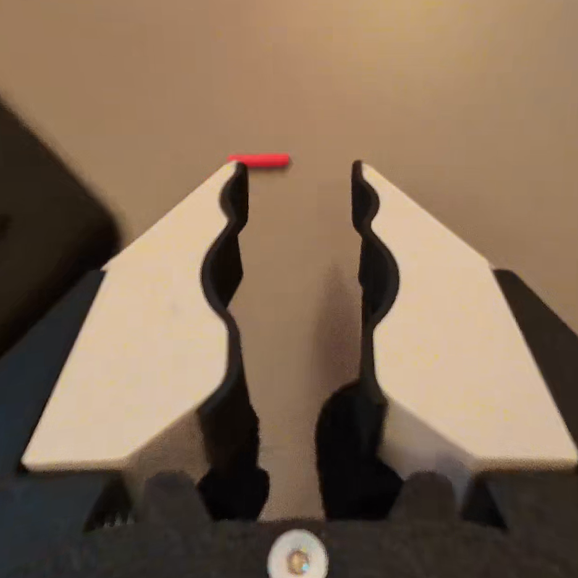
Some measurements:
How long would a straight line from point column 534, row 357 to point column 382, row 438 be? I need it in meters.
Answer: 0.026 m
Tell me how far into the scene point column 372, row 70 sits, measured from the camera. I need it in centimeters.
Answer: 18.7 cm
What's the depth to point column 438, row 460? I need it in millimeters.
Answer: 69 mm
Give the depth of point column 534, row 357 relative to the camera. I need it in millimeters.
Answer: 77 mm
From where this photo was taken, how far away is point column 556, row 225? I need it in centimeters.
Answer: 18.2 cm
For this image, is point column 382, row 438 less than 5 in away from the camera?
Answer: yes
